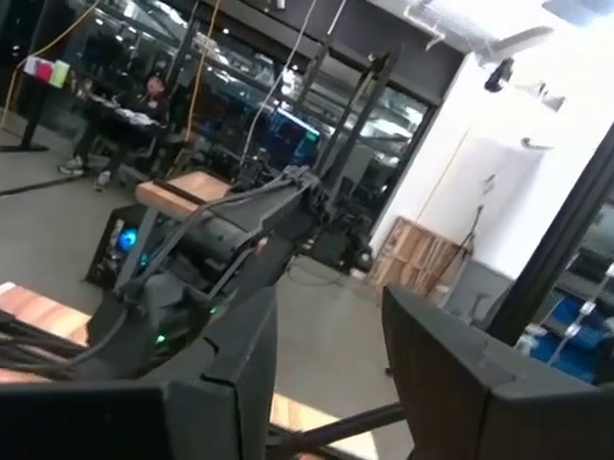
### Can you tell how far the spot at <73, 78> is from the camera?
The spot at <73, 78> sits about 383.6 cm away.

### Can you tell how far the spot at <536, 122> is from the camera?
The spot at <536, 122> sits about 445.9 cm away.

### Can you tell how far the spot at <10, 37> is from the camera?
The spot at <10, 37> sits about 398.8 cm away.

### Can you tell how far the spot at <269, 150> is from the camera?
The spot at <269, 150> sits about 346.6 cm away.

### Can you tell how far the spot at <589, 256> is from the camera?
The spot at <589, 256> sits about 422.0 cm away.

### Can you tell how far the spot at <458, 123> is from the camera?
The spot at <458, 123> sits about 459.4 cm away.

